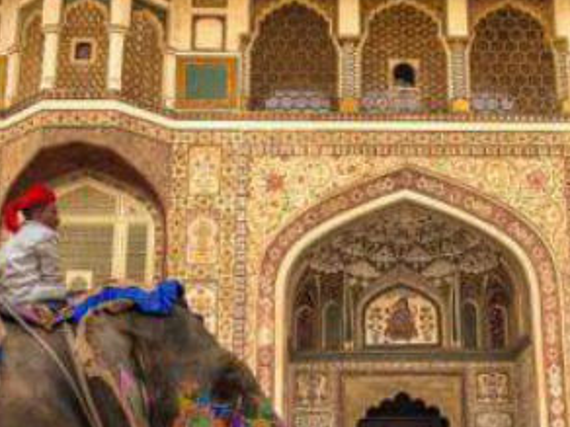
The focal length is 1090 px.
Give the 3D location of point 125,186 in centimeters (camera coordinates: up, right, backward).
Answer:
(32, -189, -1341)

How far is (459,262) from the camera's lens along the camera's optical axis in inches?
577

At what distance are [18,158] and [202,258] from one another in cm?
241

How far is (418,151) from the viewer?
1336 centimetres

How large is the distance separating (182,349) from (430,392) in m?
10.9

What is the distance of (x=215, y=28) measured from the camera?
14.2 meters

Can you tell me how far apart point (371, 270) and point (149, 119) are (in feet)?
12.3

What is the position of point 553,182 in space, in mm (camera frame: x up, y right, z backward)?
(386, 3294, -13224)

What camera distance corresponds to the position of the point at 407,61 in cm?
1450

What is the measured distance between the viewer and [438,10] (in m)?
14.5

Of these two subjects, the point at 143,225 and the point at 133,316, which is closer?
the point at 133,316

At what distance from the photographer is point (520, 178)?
13249 millimetres

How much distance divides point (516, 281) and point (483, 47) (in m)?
3.25

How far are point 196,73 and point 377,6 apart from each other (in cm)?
261

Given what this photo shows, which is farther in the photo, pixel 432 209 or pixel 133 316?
pixel 432 209

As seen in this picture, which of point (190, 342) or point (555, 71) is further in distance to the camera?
point (555, 71)

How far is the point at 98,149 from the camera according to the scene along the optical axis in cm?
1307

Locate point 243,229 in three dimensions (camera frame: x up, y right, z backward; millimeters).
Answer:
(-189, -484, -13051)

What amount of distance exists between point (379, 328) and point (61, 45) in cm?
549

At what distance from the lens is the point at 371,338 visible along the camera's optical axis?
14794 mm

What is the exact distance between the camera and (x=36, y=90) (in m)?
13.4
